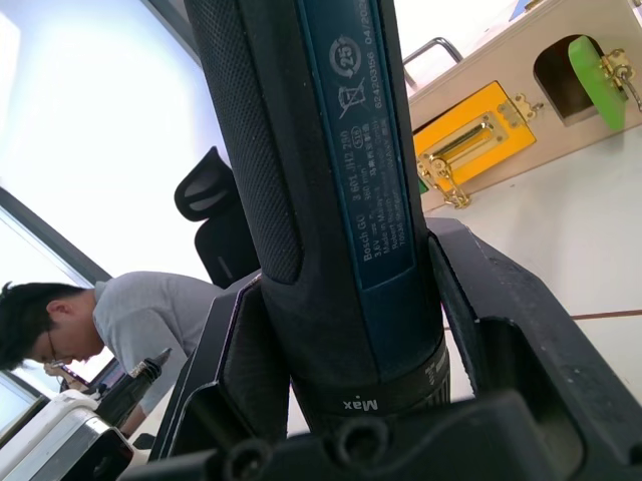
I want the one farther from the camera, the point at (267, 293) or the person @ (90, 320).

The person @ (90, 320).

I'd like the distance from the camera to the point at (524, 136). (Unit: mm)

348 mm.

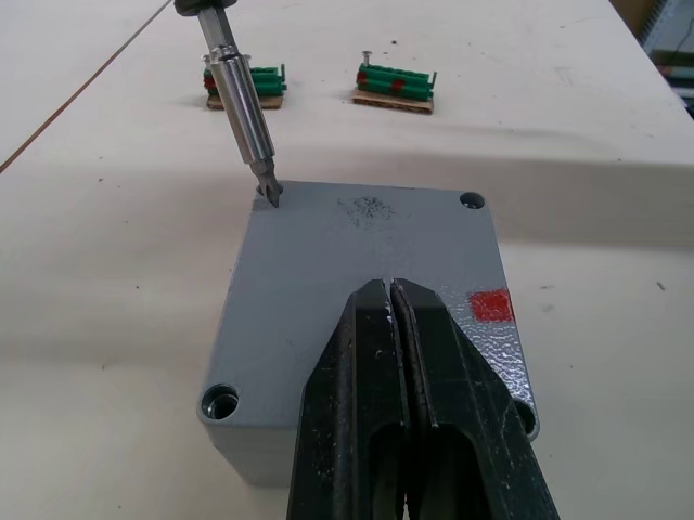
I want the one farther from the camera, the point at (440, 79) or the point at (399, 203).

The point at (440, 79).

I'd like the distance from the camera to the lid @ (358, 249). (Unit: mm)

117 mm.

